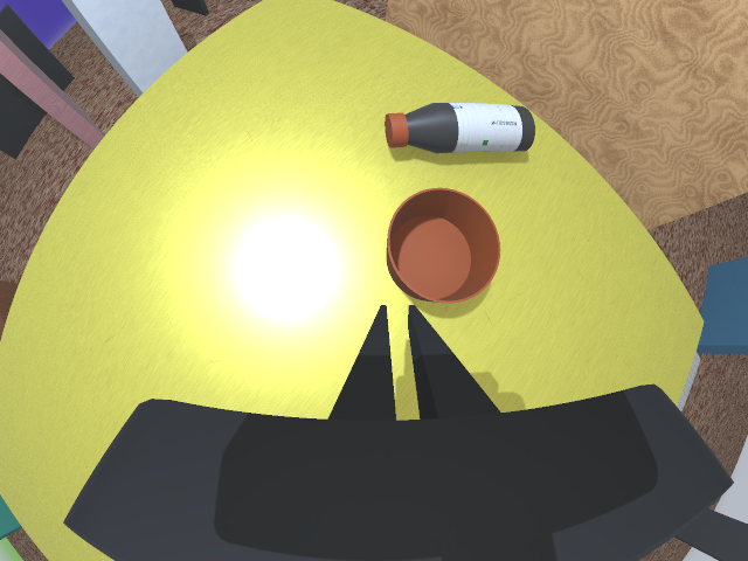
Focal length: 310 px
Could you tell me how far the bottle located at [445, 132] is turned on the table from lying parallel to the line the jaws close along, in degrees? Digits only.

10

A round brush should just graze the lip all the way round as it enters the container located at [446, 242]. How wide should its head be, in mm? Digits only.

77

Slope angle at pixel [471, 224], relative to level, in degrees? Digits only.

85

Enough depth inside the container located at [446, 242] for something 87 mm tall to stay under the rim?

No.

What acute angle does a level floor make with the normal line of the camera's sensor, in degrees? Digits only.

81

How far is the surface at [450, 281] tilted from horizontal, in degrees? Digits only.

0

